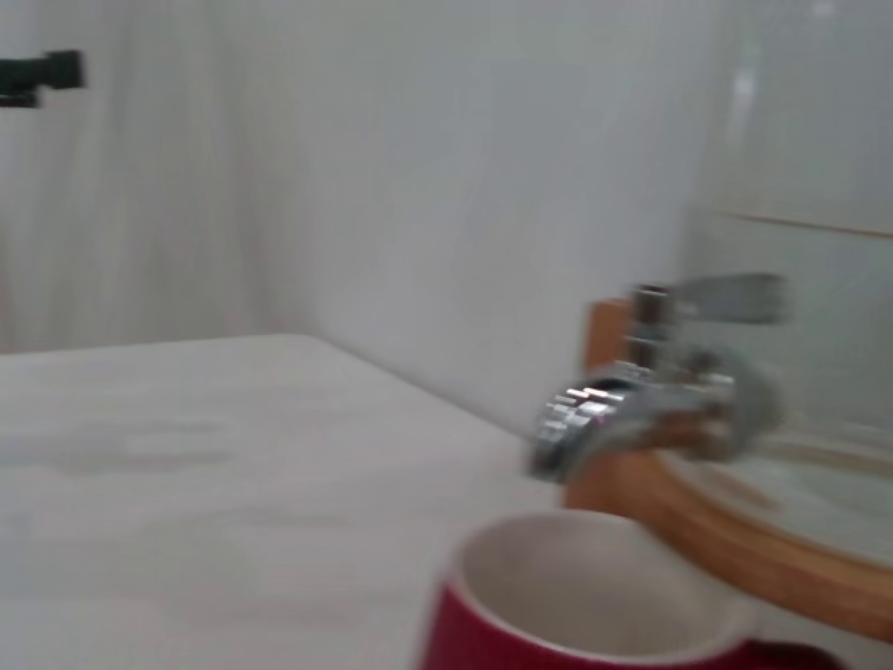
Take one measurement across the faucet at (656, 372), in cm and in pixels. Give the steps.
True size ≈ 4.4 cm
Opposite edges: (647, 284), (664, 445)
Apparent size = √((664 - 647)² + (445 - 284)²) = 162 px
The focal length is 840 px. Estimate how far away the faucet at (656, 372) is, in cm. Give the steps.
Distance = focal length × true size / apparent size = 840 × 4.4 / 162 = 22.8 cm
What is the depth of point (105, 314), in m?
1.365
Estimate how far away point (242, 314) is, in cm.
94.9
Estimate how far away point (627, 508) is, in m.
0.264
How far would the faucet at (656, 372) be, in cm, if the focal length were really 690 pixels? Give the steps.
Distance = focal length × true size / apparent size = 690 × 4.4 / 162 = 18.7 cm
